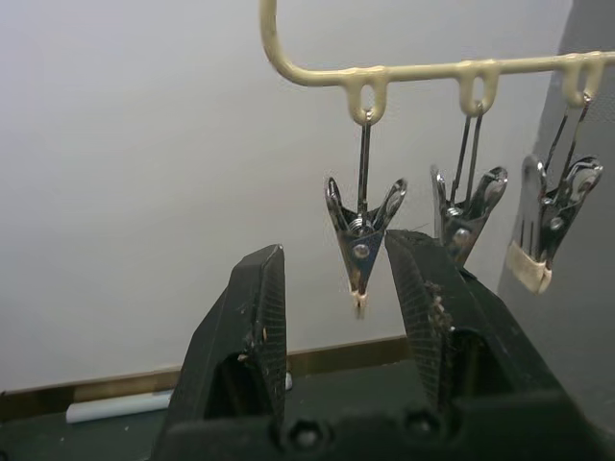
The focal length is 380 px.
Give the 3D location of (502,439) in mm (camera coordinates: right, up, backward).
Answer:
(24, -27, -49)

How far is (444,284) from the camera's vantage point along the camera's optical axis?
7.3cm

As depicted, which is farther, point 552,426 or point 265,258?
point 265,258

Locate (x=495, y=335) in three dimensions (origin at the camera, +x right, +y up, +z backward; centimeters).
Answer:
(3.1, -1.8, -6.4)

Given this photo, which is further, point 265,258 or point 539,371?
point 265,258

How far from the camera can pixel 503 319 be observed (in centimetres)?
6.6

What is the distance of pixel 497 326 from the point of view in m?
0.065

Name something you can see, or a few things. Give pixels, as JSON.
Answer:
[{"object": "end clip", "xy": [359, 245]}]

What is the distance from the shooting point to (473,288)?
0.238 ft

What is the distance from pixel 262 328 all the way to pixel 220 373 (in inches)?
0.43

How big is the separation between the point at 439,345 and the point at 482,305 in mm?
11

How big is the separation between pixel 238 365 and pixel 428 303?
36 mm

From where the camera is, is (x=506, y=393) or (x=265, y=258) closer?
(x=506, y=393)

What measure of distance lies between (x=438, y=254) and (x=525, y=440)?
0.041 metres

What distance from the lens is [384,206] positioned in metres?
0.163

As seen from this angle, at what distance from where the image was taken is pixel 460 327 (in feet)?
0.214

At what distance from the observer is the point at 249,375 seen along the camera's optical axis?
0.219 ft

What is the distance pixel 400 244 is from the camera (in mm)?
97
